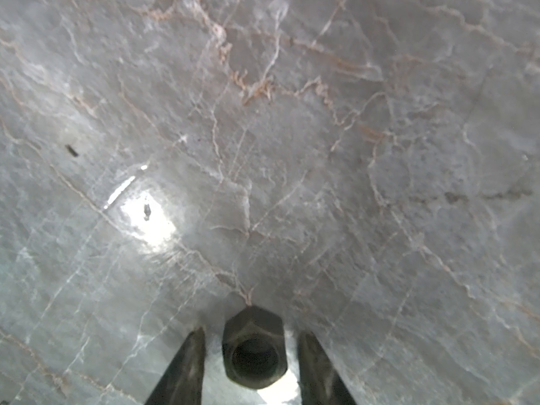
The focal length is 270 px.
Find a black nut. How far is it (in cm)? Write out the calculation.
Location: (254, 333)
Endpoints: (222, 350), (284, 344)
Size in pixels = sqrt((284 - 222)**2 + (350 - 344)**2) = 62 px
True size ~ 2.0 cm
Distance = focal length * true size / size in pixels = 270 * 2.0 / 62 = 8.7 cm
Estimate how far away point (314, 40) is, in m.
0.08
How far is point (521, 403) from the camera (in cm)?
10.0
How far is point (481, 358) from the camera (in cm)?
9.7
